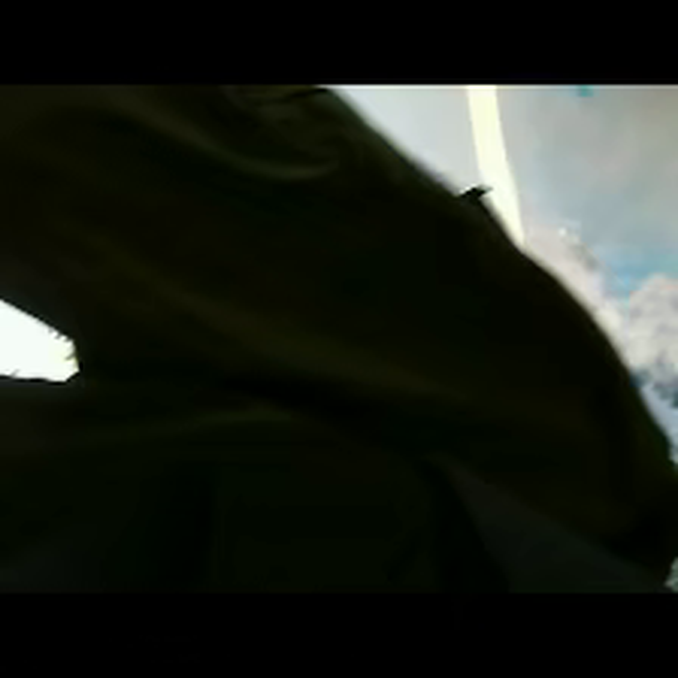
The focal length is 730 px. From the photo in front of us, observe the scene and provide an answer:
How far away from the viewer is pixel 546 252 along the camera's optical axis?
537mm

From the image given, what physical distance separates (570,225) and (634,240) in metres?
0.064

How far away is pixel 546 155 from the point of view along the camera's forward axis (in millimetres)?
560

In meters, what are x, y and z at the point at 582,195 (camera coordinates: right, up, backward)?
(0.208, 0.122, -0.567)

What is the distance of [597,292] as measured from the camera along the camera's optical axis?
0.547 metres

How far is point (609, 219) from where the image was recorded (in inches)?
22.56

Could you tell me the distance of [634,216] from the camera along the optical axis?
585 millimetres

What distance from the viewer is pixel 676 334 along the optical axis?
56.9 cm

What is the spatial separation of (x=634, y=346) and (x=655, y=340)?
0.077 feet

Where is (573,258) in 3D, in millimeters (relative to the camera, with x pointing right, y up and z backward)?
(193, 69, -546)

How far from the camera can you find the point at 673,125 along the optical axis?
0.634 metres

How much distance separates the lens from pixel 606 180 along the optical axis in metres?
0.582

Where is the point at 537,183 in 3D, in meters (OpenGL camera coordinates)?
(0.167, 0.127, -0.550)

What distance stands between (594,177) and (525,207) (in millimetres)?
83

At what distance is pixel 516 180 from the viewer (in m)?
0.541
